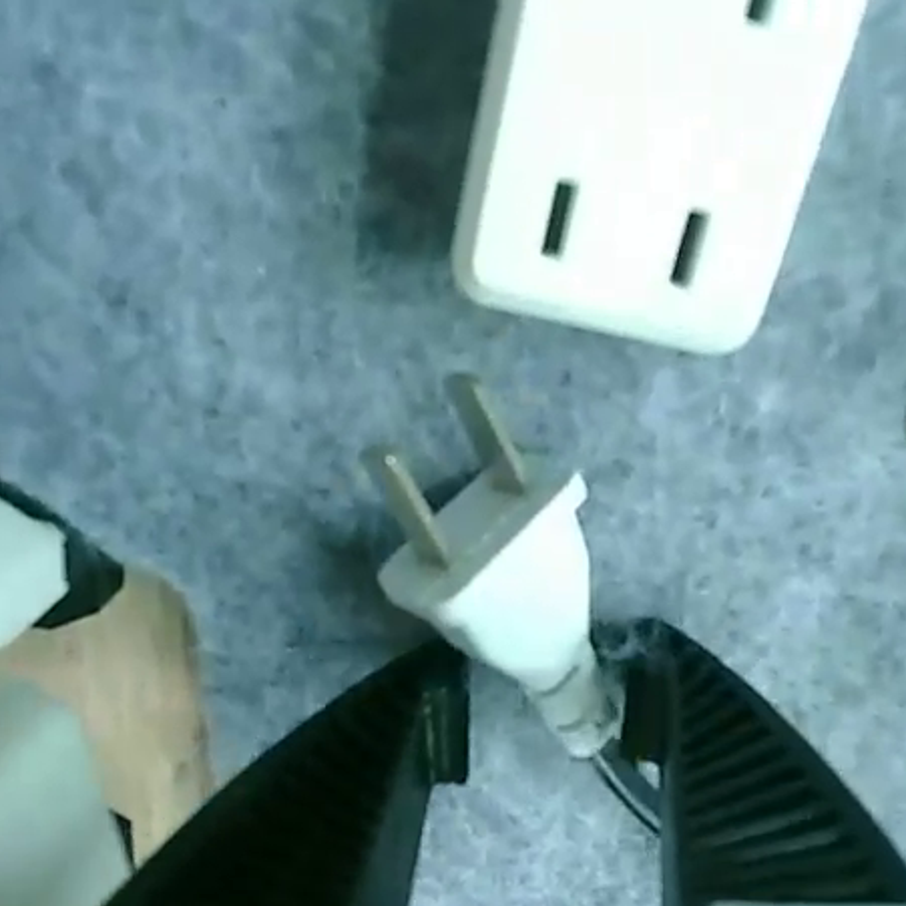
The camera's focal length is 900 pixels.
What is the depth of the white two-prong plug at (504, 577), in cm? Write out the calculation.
True size ≈ 2.2 cm
Endpoints: (448, 639), (586, 490)
Size in the image = √((586 − 448)² + (639 − 490)²) = 203 px
Depth = focal length × true size ÷ size in the image = 900 × 2.2 ÷ 203 = 9.8 cm
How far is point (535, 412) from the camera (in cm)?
10.5
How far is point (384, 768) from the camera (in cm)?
9.6
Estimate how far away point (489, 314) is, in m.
0.10
